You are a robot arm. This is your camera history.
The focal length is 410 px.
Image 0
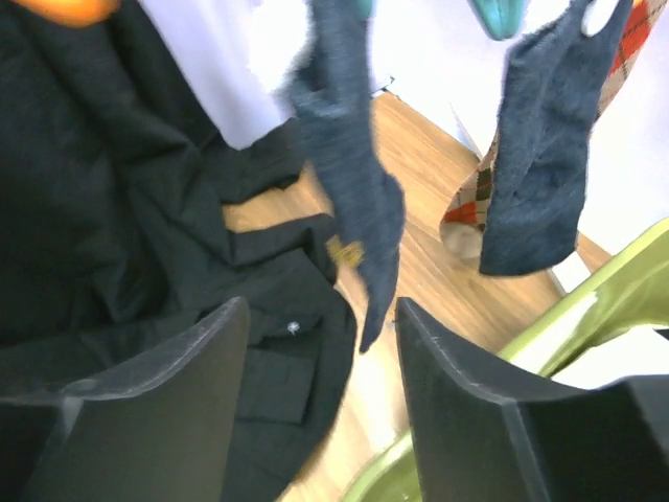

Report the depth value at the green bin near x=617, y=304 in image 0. Maybe 32.7 cm.
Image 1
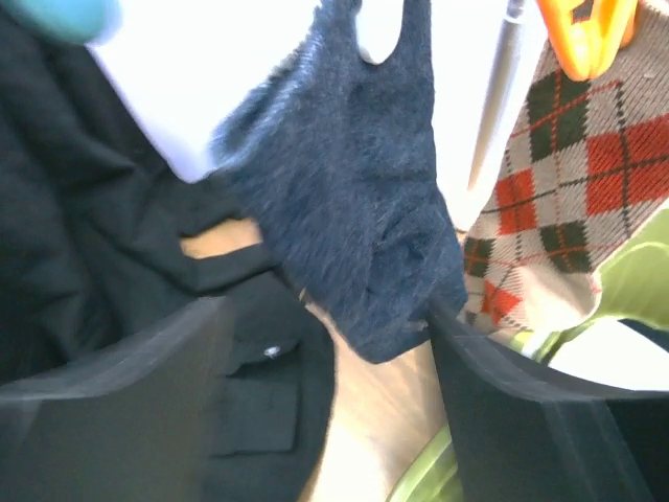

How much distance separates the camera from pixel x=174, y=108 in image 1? 53.9 cm from the camera.
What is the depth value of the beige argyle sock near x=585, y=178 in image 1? Somewhere near 17.4 cm.
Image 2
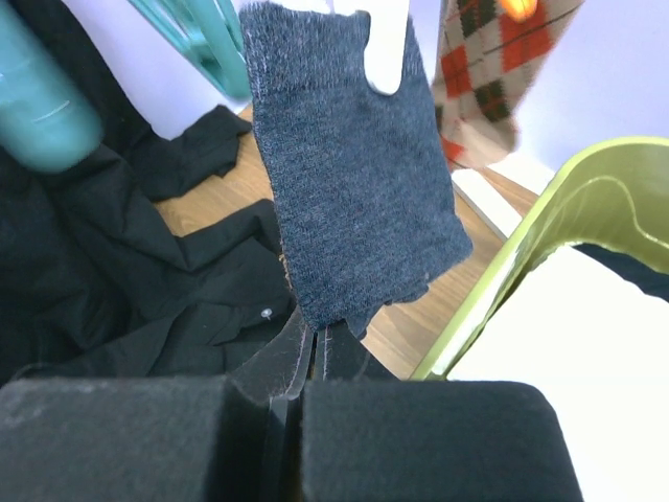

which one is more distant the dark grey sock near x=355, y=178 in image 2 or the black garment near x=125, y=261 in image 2 That's the black garment.
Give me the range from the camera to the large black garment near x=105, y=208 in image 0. It's 40.9 cm away.
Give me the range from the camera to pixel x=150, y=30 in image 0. Close to 48.1 cm.
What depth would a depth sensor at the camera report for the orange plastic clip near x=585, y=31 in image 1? Approximately 12.5 cm.
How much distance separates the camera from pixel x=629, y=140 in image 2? The camera is 32.8 cm from pixel x=629, y=140 in image 2.
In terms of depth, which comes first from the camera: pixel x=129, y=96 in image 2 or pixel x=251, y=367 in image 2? The closer one is pixel x=251, y=367 in image 2.
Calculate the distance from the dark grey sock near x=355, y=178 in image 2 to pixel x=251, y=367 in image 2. It's about 5.9 cm.
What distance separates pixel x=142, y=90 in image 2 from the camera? Maybe 54.7 cm.
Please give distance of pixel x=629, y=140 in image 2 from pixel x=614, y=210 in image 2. Estimated: 8.7 cm.
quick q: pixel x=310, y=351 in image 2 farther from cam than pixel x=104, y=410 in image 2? yes
